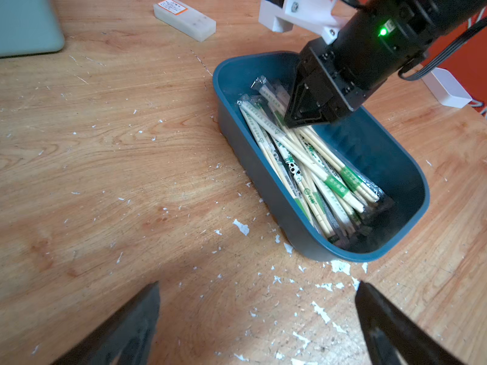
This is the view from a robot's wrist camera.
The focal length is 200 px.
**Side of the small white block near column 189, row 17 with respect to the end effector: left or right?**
Left.

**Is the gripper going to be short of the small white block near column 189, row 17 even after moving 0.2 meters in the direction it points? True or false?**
True.

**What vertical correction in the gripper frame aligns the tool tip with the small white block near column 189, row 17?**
Up 0.160 meters.

